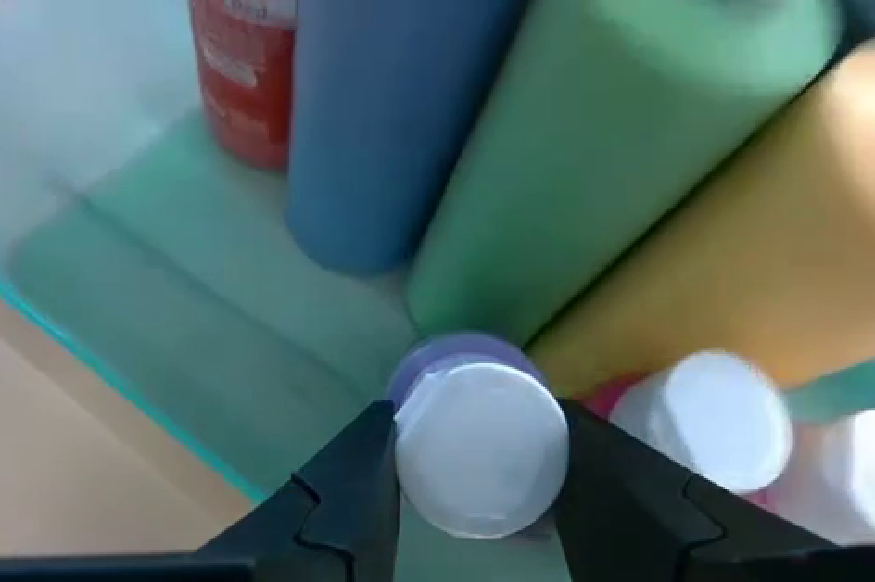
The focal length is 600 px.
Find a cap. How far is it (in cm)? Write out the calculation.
Pixel: (479, 417)
Endpoints: (481, 362), (481, 538)
Size in pixels = 538 - 362 = 176 px
True size ≈ 2.8 cm
Distance from the camera = focal length · true size / size in pixels = 600 · 2.8 / 176 = 9.5 cm
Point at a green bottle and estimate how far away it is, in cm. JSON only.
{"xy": [644, 82], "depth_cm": 9.0}
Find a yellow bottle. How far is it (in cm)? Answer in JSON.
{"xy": [842, 247], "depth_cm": 9.1}
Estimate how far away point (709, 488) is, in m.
0.071
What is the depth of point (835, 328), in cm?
10.5
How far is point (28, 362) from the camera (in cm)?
17.6
